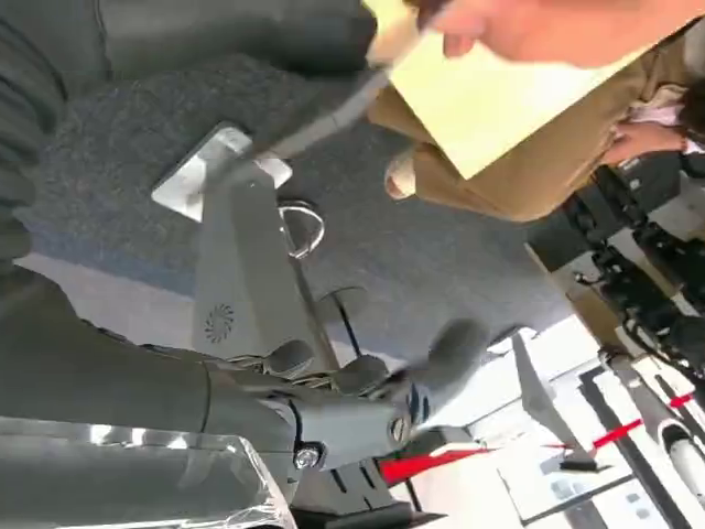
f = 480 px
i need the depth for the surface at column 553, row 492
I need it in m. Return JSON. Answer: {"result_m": 5.032}
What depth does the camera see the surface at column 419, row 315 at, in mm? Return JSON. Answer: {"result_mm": 2639}
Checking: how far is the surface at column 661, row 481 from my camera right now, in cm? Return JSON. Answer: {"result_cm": 455.5}
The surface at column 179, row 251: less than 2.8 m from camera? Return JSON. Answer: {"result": true}
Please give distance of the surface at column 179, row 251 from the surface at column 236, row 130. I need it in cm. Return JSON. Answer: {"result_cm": 52.0}
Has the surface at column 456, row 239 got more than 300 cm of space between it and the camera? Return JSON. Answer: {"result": false}
